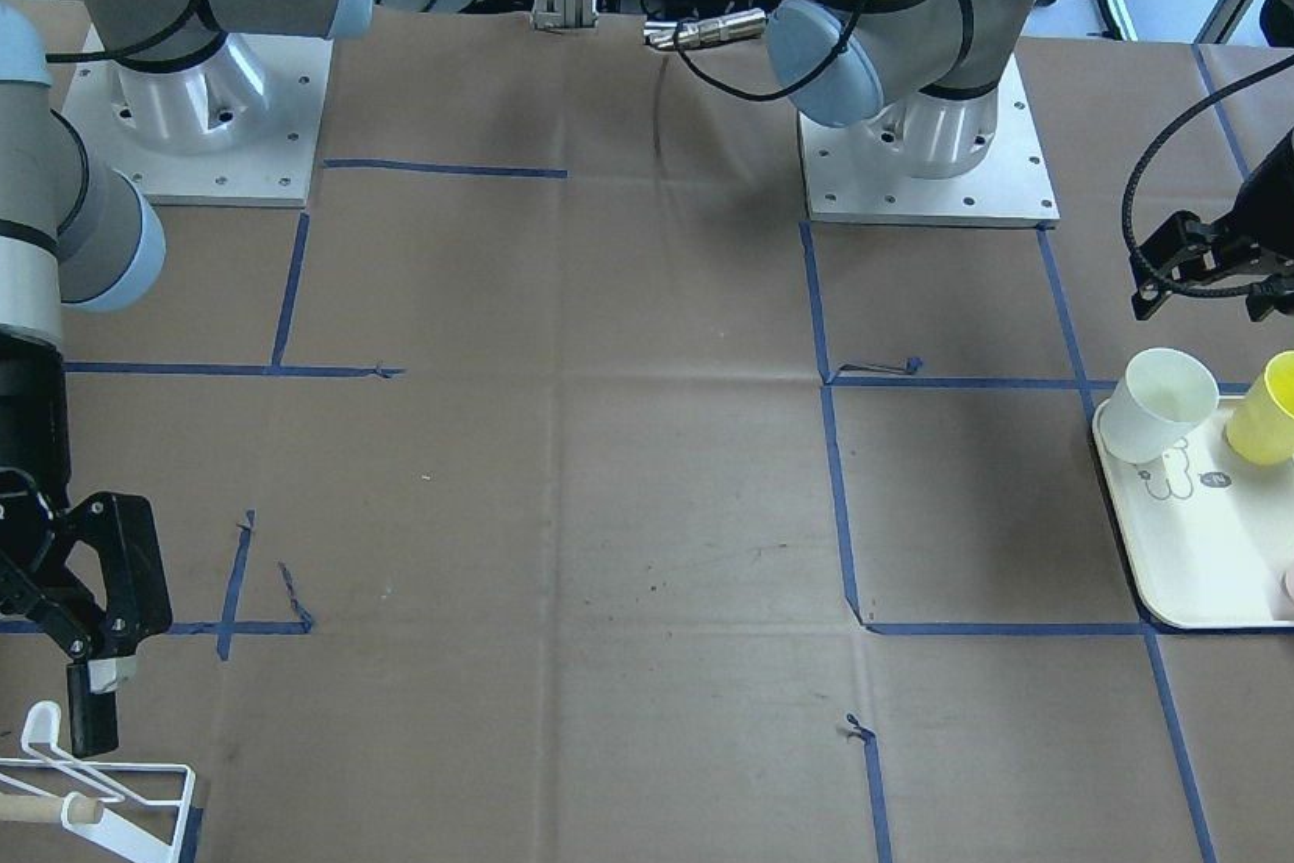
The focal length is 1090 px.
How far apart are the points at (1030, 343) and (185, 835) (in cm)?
81.8
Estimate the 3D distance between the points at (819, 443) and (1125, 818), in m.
0.38
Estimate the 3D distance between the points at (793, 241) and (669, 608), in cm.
40.6
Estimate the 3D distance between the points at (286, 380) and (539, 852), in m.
0.46
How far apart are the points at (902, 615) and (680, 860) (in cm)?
26.2
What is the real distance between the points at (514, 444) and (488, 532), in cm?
8.7
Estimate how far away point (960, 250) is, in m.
1.07
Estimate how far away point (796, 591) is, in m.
0.88
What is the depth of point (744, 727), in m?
0.82
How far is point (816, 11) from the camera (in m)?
0.88
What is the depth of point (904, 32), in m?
0.88
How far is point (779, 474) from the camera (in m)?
0.94
